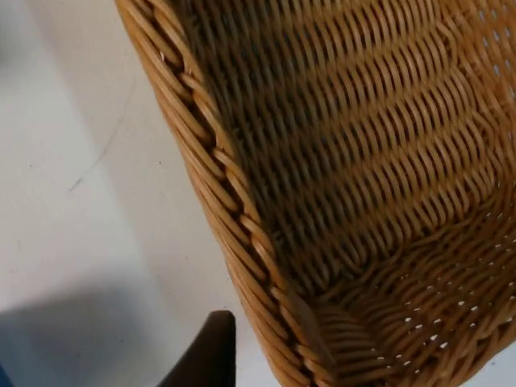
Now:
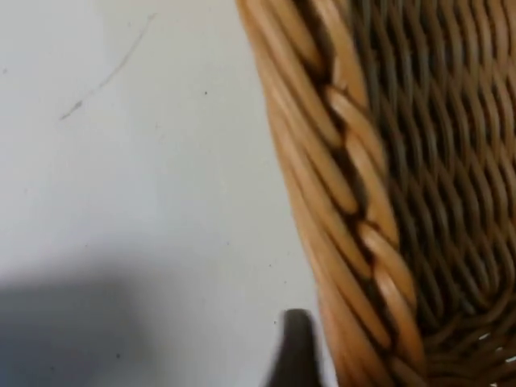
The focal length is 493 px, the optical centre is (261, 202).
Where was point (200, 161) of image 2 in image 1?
[162, 206]
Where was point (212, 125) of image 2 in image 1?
[168, 182]
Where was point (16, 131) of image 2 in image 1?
[41, 202]
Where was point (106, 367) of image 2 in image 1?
[115, 350]
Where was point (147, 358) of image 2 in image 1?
[141, 342]
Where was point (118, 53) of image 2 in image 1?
[101, 145]
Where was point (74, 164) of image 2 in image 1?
[80, 219]
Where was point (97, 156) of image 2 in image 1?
[94, 211]
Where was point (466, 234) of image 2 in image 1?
[347, 233]
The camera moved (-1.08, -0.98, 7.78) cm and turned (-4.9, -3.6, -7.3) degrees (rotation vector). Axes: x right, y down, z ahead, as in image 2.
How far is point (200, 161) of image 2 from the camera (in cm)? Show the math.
Match in image 1: (162, 206)
Lens distortion: small
Without the rotation = (162, 206) rotated by (4.9, 3.6, 7.3) degrees = (196, 153)
Shift in y = 153 - 161 = -8 px, too small to triangulate
Depth by eye ~ 14.6 cm
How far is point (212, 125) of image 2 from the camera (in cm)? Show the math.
Match in image 1: (168, 182)
Lens distortion: small
Without the rotation = (168, 182) rotated by (4.9, 3.6, 7.3) degrees = (205, 130)
Shift in x = 205 - 212 = -7 px, too small to triangulate
Depth by eye ~ 14.6 cm
